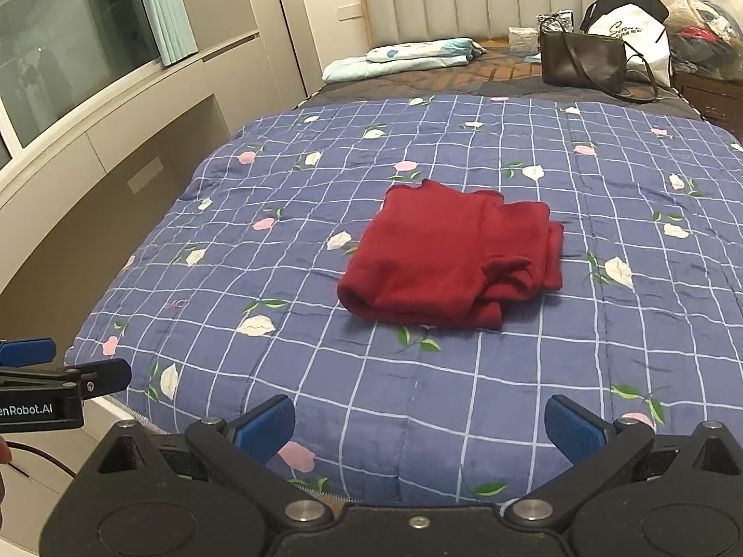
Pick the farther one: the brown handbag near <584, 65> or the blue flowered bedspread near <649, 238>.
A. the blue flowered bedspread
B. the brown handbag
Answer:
B
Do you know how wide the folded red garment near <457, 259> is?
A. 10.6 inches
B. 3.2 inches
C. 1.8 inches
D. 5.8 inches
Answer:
A
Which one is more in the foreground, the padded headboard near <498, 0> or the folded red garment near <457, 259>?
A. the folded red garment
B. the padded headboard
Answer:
A
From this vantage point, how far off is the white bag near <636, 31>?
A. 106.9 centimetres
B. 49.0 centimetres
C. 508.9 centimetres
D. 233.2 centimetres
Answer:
A
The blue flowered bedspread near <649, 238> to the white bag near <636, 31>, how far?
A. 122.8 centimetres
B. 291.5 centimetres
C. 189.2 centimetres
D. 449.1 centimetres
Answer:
A
